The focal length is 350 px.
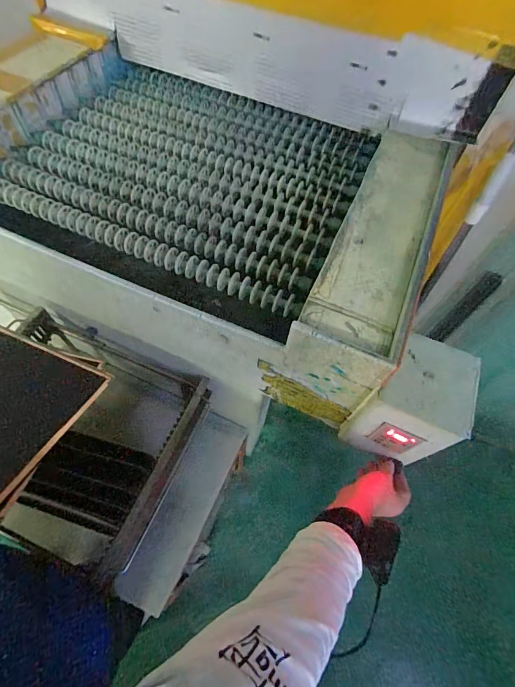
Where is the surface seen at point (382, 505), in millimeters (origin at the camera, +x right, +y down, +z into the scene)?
(188, 243, 522)

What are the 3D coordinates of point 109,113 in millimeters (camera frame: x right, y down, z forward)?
(-333, -518, 782)

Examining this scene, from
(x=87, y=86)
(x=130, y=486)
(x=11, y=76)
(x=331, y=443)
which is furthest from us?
(x=331, y=443)

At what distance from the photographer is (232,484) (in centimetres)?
136.3

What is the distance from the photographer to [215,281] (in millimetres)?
589

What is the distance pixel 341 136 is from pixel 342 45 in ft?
0.53

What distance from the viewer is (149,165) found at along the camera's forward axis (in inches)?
27.78

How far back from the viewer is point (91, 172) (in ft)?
2.23

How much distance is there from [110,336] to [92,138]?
41.8 centimetres

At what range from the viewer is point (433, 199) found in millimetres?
631

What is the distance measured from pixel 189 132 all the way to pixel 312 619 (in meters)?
0.87

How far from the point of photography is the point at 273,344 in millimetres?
518

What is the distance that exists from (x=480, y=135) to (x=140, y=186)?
68.4cm

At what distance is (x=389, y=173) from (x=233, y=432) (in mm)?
702

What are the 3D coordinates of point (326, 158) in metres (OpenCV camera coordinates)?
(0.152, -0.406, 0.763)

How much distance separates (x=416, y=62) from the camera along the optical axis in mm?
656

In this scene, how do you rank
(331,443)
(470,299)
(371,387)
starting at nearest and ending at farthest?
(371,387) < (470,299) < (331,443)

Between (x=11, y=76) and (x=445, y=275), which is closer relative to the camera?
(x=11, y=76)

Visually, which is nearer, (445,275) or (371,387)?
(371,387)

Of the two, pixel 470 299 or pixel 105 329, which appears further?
pixel 470 299

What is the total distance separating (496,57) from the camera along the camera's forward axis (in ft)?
2.00

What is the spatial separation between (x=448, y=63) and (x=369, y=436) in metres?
0.69

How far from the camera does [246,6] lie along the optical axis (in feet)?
2.25
